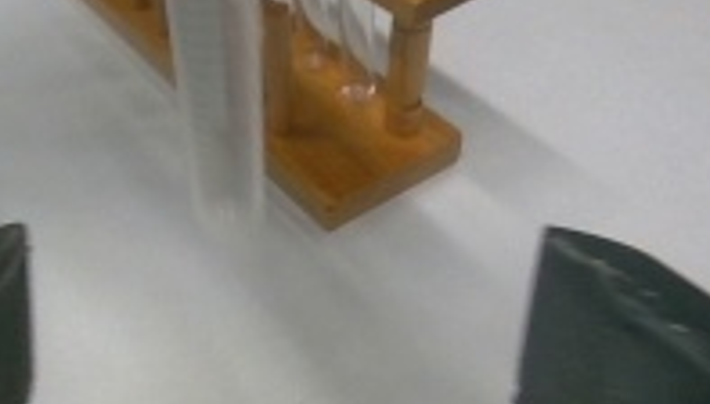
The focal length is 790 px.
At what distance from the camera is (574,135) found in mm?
348

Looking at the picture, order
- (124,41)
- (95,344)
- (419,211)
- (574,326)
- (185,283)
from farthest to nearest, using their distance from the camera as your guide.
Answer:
(124,41), (419,211), (185,283), (95,344), (574,326)

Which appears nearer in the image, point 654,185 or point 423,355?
point 423,355

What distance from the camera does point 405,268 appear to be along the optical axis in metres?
0.291

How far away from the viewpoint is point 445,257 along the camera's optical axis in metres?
0.296

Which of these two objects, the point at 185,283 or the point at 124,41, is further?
the point at 124,41

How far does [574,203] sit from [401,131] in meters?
0.070

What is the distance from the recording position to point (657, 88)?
372mm

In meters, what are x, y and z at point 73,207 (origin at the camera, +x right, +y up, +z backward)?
(-0.113, -0.002, -0.303)

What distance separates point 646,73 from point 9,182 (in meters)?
0.283

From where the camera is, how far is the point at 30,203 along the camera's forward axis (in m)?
0.303

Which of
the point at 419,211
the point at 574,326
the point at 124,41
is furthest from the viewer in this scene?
the point at 124,41

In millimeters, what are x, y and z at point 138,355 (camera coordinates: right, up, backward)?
(-73, -52, -256)

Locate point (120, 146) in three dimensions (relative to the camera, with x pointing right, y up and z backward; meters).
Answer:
(-0.102, 0.025, -0.330)

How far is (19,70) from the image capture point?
365 millimetres

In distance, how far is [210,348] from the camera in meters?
0.261

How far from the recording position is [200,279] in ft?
0.923

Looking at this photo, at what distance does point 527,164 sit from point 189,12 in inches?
8.80

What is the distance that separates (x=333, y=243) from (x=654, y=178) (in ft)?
0.422

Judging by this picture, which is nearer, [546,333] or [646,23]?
[546,333]

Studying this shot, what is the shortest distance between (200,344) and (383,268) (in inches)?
2.87

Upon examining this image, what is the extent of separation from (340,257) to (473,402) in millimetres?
71

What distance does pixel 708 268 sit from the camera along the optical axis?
30.0cm
